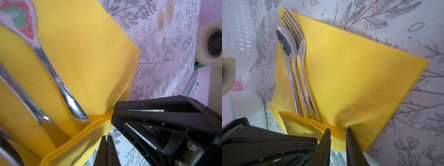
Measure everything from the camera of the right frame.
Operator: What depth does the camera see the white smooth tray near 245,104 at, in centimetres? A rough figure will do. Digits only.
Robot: 26
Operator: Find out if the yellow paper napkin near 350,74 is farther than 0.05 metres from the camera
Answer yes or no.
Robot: Yes
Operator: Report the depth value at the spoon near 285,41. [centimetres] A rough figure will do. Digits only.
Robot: 13
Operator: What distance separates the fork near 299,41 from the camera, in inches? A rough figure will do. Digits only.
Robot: 5
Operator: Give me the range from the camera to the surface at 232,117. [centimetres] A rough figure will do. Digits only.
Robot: 23
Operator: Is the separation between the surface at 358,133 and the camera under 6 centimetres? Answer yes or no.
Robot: No
